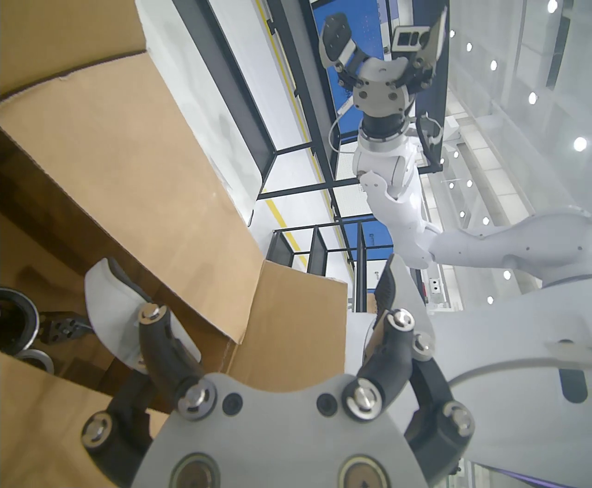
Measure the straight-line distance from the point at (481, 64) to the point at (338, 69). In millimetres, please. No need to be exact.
6278
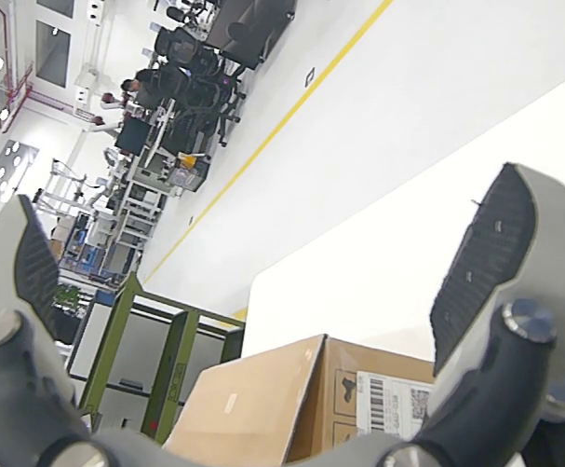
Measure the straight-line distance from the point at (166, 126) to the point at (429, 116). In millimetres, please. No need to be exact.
2868
